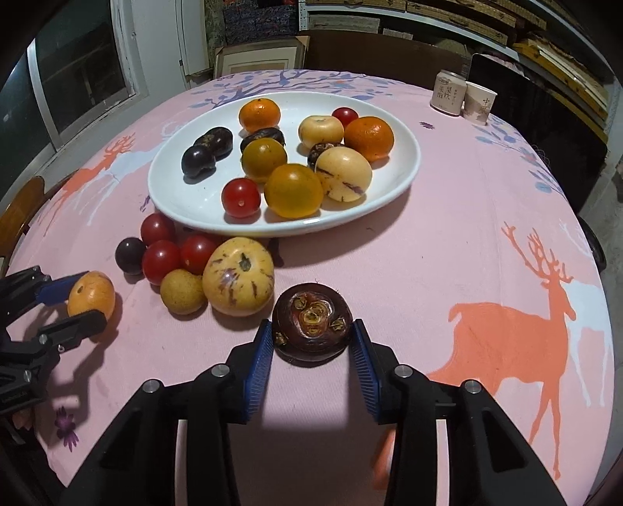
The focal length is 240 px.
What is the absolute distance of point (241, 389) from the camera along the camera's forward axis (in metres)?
0.071

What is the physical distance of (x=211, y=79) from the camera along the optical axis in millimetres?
1197

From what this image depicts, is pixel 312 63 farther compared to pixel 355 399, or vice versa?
pixel 312 63

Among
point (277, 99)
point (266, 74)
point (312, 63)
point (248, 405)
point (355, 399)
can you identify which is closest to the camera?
point (248, 405)

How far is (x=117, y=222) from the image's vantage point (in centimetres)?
18.2

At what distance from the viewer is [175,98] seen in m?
0.407

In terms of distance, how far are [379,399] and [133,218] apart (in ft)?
0.813

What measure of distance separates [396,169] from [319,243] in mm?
100

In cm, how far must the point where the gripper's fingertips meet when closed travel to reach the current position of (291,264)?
4.7

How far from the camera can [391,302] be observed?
0.138 metres

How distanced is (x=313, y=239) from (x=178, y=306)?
9.8 centimetres

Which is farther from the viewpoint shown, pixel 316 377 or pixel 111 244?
pixel 111 244

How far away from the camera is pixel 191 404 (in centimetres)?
5.8

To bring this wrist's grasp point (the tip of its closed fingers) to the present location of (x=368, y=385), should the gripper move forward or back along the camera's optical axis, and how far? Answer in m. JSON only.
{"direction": "back", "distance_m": 0.048}

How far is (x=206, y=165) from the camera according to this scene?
0.189m

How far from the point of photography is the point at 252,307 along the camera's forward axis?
0.384ft

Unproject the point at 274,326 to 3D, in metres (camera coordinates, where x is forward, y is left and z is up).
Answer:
(0.116, 0.019, -0.030)

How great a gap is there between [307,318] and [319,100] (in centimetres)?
28.4

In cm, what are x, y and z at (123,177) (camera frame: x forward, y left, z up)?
(22.7, 25.1, 11.7)

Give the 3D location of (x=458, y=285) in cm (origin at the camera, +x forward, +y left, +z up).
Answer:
(14.3, -10.0, -1.4)

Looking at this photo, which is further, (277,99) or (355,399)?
(277,99)

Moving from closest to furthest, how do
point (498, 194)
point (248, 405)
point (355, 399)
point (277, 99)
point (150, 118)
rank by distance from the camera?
point (248, 405)
point (355, 399)
point (498, 194)
point (277, 99)
point (150, 118)

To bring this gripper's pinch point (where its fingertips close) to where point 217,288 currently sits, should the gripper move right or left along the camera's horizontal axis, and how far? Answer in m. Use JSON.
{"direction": "left", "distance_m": 0.047}

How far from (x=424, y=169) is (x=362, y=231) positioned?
12.2 centimetres

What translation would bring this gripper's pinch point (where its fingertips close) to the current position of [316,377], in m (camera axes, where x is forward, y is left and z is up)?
(-0.015, -0.001, -0.021)

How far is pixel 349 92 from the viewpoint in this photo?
0.373 m

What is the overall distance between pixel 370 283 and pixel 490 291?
0.310 feet
